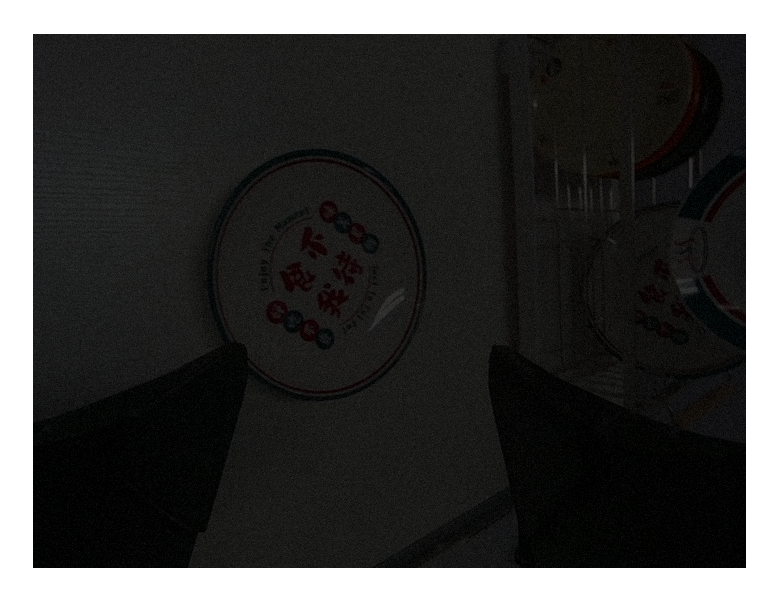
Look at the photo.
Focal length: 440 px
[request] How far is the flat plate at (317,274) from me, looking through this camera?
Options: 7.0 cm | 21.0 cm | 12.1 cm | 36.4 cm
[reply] 36.4 cm
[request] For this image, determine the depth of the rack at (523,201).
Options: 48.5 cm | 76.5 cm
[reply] 48.5 cm
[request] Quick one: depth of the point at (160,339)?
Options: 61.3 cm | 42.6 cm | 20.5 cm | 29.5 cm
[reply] 29.5 cm
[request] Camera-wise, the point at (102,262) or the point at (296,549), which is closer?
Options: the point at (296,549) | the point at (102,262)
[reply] the point at (102,262)
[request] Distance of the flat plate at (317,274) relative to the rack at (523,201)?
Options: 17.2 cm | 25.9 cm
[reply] 25.9 cm
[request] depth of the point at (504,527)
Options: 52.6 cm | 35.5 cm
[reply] 52.6 cm
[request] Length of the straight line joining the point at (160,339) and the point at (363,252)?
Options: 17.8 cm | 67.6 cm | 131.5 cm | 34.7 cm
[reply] 17.8 cm
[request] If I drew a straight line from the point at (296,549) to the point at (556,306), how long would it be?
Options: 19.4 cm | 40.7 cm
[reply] 40.7 cm
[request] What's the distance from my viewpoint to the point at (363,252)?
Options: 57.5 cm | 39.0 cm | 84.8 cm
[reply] 39.0 cm
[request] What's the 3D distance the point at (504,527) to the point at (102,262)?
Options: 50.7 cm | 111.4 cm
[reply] 50.7 cm
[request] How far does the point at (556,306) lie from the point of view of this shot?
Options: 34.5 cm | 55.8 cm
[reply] 55.8 cm
